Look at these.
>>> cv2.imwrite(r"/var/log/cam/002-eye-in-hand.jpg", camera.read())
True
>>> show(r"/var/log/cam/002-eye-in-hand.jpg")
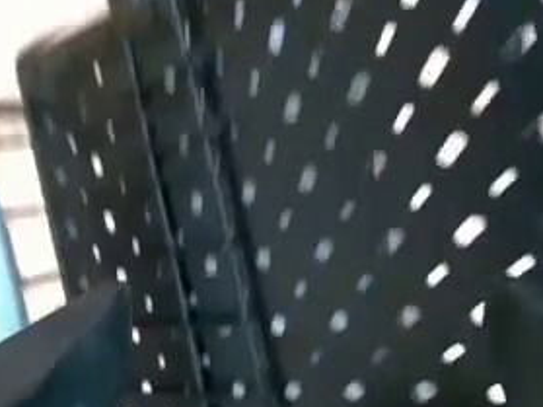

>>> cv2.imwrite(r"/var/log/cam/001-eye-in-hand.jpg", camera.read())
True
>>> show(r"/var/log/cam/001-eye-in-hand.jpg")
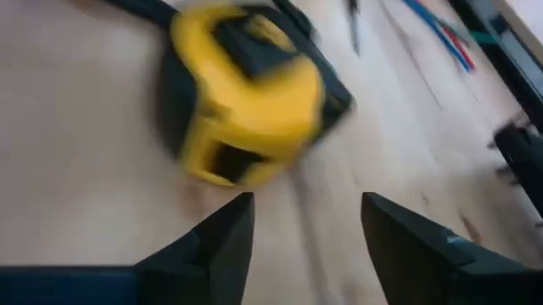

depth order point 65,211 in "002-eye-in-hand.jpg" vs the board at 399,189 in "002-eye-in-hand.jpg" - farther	point 65,211 in "002-eye-in-hand.jpg"
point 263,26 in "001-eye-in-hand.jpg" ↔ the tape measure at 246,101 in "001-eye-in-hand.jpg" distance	0.041 m
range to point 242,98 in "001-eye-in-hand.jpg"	0.111 m
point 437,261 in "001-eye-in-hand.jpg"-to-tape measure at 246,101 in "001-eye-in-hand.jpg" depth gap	0.048 m
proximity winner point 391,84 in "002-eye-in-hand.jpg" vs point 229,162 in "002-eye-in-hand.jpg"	point 391,84 in "002-eye-in-hand.jpg"
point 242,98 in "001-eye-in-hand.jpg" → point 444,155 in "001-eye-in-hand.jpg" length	0.199 m
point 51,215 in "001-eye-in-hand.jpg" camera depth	0.109 m
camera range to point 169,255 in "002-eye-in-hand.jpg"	0.258 m
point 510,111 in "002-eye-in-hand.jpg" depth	0.183 m
